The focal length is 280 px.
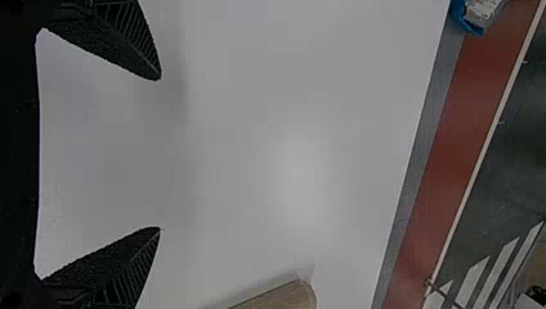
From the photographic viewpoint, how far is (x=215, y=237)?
304 millimetres

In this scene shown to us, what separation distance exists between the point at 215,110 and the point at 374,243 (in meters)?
0.381

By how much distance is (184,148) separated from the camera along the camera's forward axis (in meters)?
0.249

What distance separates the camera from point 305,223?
37.2 cm

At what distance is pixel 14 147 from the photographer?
9.1cm

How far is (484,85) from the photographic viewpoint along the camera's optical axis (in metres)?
2.061

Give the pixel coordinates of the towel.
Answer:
[283,298]

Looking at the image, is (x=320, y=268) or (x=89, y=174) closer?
(x=89, y=174)

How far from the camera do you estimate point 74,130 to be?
201mm

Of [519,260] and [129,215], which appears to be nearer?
[129,215]

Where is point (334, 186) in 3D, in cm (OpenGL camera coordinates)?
(8.1, -4.4, -37.2)

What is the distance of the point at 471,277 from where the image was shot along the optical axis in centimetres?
375.9

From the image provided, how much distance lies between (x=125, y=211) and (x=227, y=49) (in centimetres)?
16.6

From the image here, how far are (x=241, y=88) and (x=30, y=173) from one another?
180 millimetres

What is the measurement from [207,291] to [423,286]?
3455 millimetres

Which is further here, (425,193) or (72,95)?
(425,193)

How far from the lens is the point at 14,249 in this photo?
0.298ft

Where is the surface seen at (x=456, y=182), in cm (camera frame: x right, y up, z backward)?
(162.2, -25.5, -244.7)
